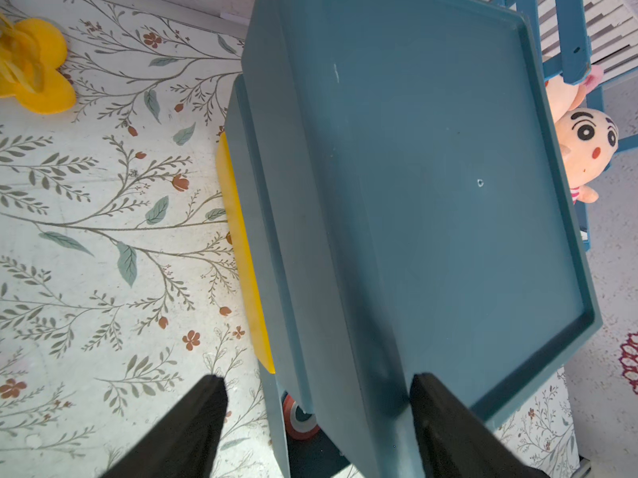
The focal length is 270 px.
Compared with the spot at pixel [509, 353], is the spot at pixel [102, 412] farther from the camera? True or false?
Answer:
true
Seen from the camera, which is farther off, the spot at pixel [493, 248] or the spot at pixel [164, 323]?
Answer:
the spot at pixel [164, 323]
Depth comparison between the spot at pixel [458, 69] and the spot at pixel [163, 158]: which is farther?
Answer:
the spot at pixel [163, 158]
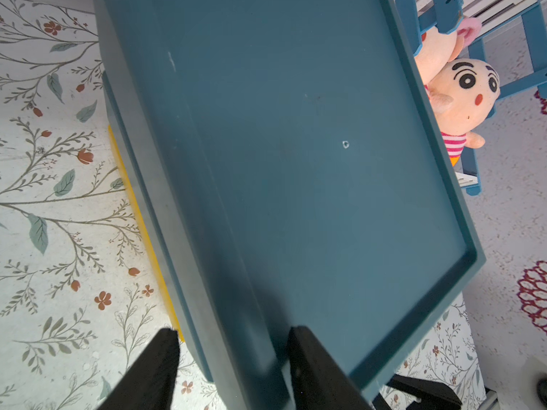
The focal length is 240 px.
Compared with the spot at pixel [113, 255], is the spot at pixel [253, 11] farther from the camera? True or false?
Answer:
false
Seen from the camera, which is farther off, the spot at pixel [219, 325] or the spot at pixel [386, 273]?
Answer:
the spot at pixel [386, 273]
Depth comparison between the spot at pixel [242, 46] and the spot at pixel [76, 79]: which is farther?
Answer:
the spot at pixel [76, 79]
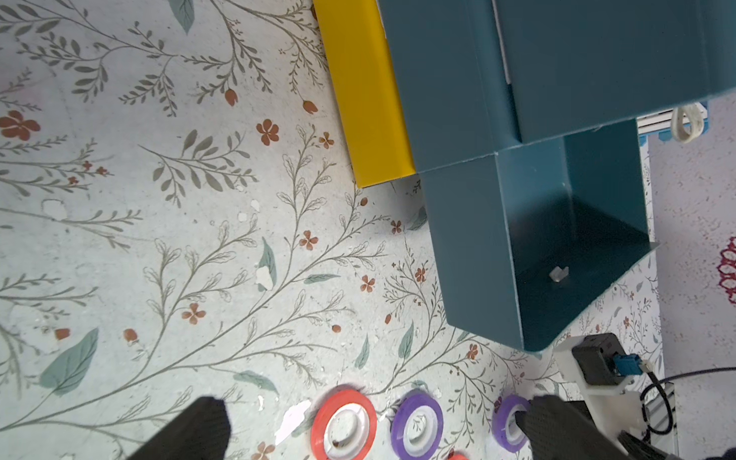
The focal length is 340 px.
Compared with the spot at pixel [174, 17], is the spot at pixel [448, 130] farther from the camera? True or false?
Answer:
false
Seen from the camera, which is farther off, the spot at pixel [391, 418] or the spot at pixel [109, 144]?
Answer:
the spot at pixel [391, 418]
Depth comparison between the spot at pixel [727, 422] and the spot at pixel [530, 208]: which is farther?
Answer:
the spot at pixel [727, 422]
